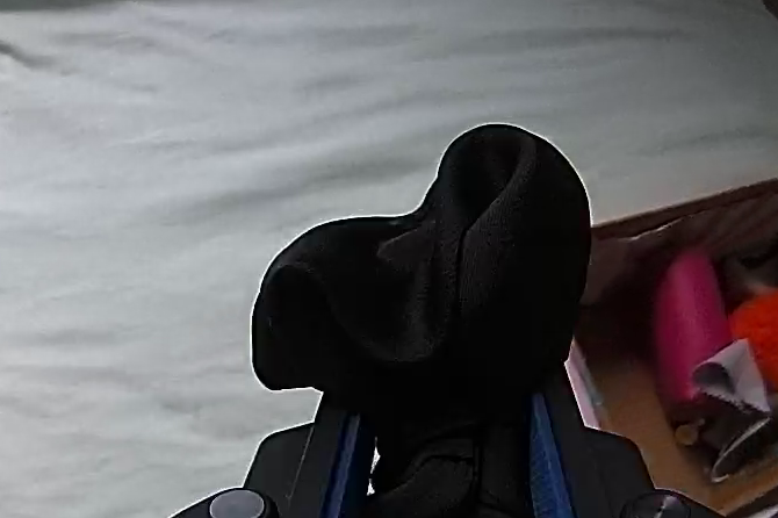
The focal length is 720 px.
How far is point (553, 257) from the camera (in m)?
0.11
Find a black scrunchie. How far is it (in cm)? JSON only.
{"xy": [439, 315], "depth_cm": 10.5}
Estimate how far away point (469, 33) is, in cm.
59.0
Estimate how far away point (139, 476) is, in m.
0.36
